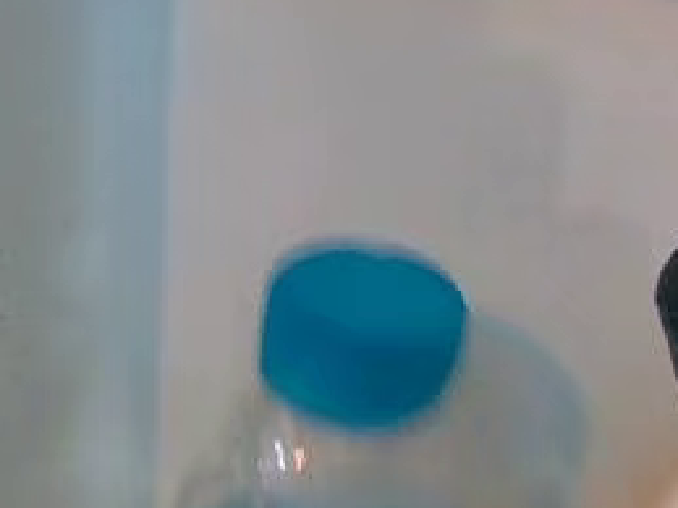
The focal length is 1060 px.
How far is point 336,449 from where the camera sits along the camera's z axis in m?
0.149

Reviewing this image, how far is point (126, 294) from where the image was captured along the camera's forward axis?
0.217 meters

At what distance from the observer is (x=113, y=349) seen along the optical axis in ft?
0.731

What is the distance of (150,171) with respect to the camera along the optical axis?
20.5 centimetres

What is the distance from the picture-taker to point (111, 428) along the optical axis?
0.229 meters

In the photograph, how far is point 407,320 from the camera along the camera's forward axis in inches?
5.37

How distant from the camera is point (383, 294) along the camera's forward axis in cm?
13.9
